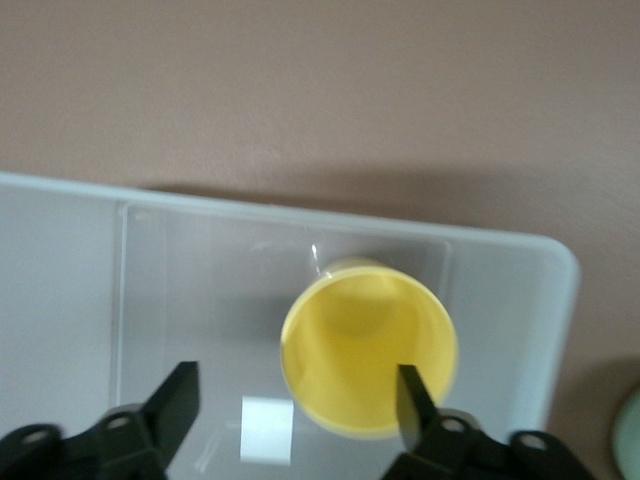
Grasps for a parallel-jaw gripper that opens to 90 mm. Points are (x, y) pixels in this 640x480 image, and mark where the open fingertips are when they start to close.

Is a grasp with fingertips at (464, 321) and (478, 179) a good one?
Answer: No

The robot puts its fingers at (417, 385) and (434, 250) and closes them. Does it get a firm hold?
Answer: Yes

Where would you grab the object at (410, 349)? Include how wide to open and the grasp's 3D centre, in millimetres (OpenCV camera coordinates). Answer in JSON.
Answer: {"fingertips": [[354, 248], [405, 397]], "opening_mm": 88, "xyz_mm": [31, 43, 207]}

